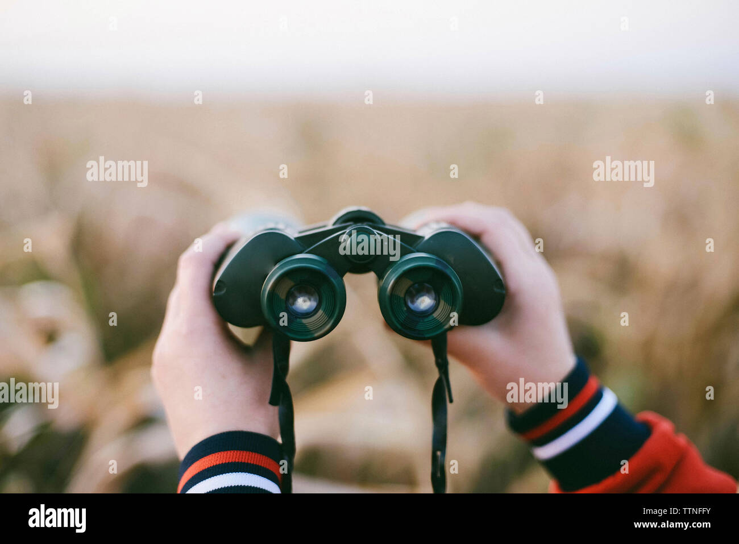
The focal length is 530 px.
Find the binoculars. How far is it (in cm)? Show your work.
Pixel: (357, 245)
Edges: (215, 276), (501, 278)
Apparent span = √((501 - 215)² + (278 - 276)²) = 286 px
True span ≈ 16.3 cm
Distance = focal length × true span / apparent span = 530 × 16.3 / 286 = 30.2 cm
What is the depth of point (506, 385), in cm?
35.0
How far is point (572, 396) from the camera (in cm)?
34.2
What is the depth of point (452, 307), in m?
0.290
